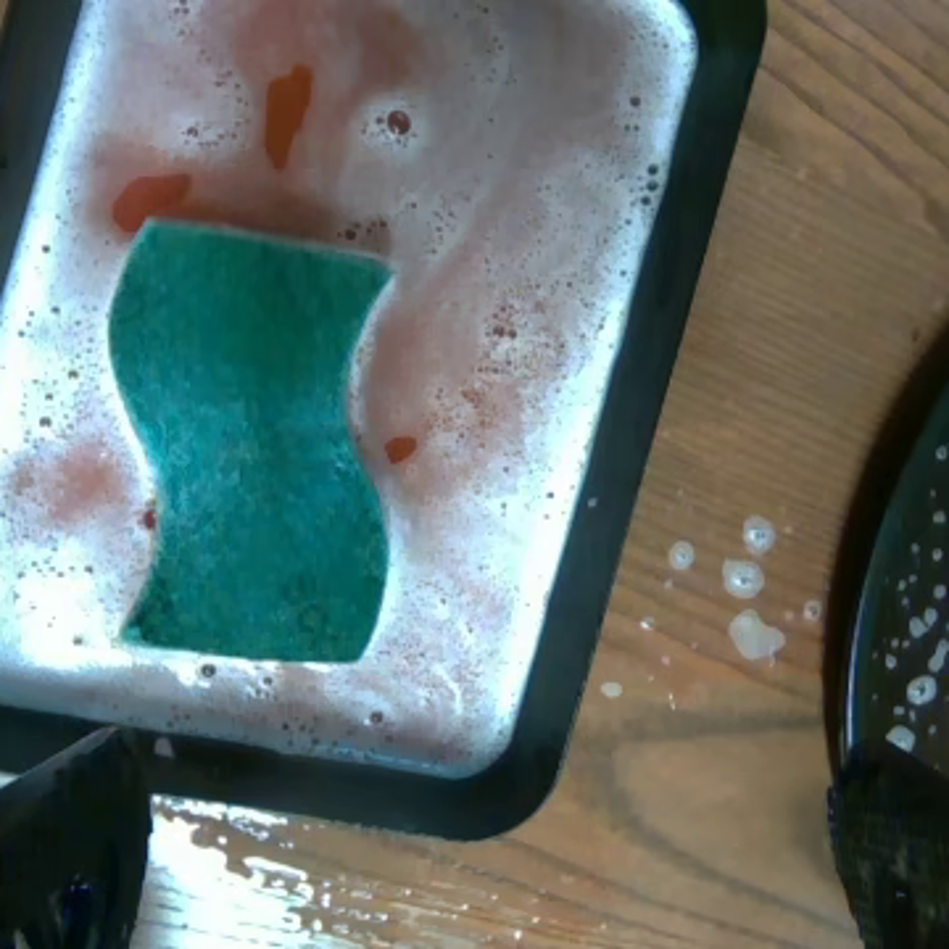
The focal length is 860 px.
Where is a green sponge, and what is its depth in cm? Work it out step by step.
Position in the image: (254, 449)
Edge pixels: (247, 657), (250, 235)
Span in pixels = √((250 - 247)² + (657 - 235)²) = 422 px
Physical span ≈ 11.4 cm
Depth = focal length · physical span / span in pixels = 860 · 11.4 / 422 = 23.2 cm
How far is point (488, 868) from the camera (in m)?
0.290
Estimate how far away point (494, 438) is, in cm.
26.6
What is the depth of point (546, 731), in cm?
26.5
